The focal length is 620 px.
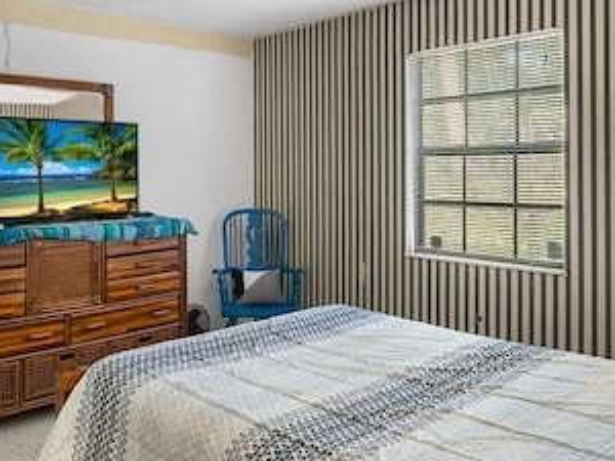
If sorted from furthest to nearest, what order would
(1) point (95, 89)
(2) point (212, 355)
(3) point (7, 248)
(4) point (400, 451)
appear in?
(1) point (95, 89) → (3) point (7, 248) → (2) point (212, 355) → (4) point (400, 451)

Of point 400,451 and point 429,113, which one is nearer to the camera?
point 400,451

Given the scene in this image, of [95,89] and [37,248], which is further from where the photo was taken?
[95,89]

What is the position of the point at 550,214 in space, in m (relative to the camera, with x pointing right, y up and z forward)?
(1.36, 0.11, 3.79)

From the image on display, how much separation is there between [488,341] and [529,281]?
1007mm

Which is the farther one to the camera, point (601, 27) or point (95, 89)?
point (95, 89)

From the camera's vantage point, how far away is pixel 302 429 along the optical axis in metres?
1.89

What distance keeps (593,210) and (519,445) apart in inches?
80.9

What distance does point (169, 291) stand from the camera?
405 cm

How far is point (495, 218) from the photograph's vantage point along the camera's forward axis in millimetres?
4025

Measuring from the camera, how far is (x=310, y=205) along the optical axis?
16.0ft

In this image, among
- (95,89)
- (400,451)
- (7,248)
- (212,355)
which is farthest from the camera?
(95,89)

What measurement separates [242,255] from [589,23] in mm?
2919

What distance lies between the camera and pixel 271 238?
16.9ft

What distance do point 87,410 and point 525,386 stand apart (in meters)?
1.58

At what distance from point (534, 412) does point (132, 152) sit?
120 inches

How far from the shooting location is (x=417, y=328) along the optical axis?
309cm

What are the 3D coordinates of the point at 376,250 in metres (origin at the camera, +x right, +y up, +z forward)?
(0.45, -0.13, 4.48)

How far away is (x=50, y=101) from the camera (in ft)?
12.5

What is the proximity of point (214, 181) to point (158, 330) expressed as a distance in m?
1.42

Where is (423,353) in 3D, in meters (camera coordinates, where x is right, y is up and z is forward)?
(0.45, -0.49, 2.69)

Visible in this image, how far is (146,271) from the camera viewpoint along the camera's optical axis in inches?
154

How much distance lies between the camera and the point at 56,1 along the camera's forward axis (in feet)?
12.5
